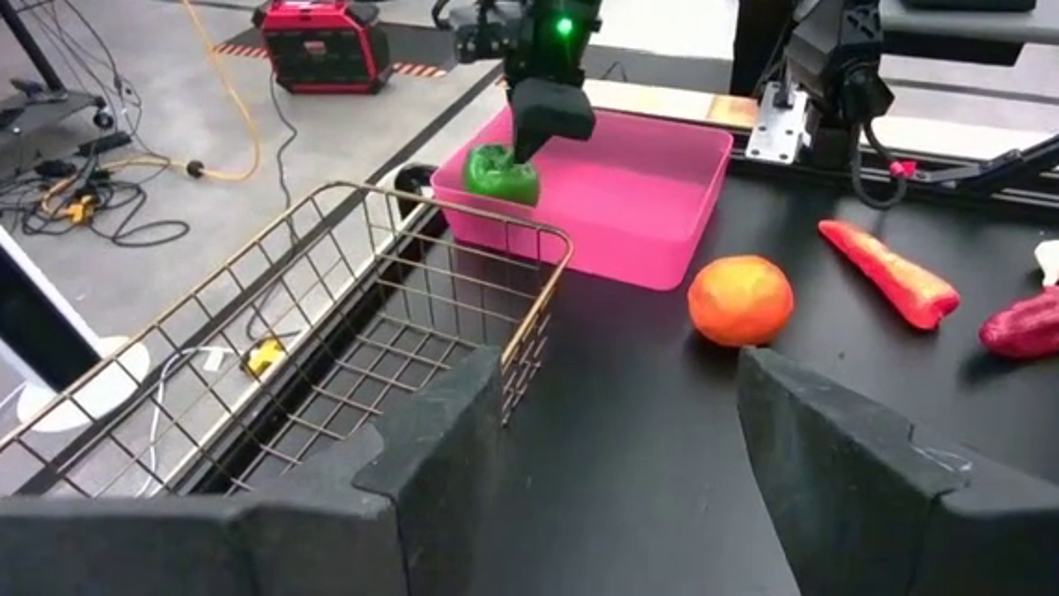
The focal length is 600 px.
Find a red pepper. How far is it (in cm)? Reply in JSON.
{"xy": [916, 289], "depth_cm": 48.7}
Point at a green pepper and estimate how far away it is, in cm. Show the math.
Pixel: (497, 177)
Opposite edges: (464, 164), (539, 180)
Size in the image = sqrt((539 - 464)^2 + (180 - 164)^2) = 77 px
Real size ≈ 7.2 cm
Distance = focal length * real size / size in the image = 600 * 7.2 / 77 = 56.1 cm
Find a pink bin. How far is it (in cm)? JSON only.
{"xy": [633, 179], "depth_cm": 66.1}
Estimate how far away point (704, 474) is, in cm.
40.7
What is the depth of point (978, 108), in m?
2.436
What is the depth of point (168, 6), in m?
4.040
